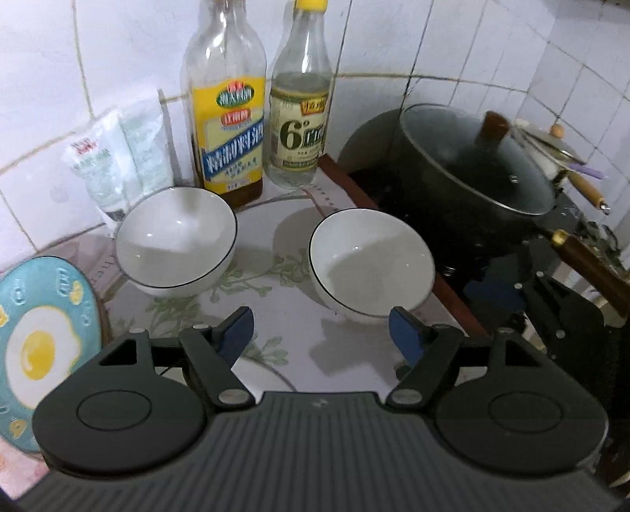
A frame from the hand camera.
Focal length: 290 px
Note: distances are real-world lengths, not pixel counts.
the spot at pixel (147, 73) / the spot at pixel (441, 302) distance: 38.8 cm
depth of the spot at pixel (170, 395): 5.6 cm
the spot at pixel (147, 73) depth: 21.5 cm
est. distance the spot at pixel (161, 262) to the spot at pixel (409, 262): 24.8 cm
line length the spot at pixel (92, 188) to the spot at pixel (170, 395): 26.8 cm
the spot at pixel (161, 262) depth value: 27.0 cm
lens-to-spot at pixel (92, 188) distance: 22.4 cm
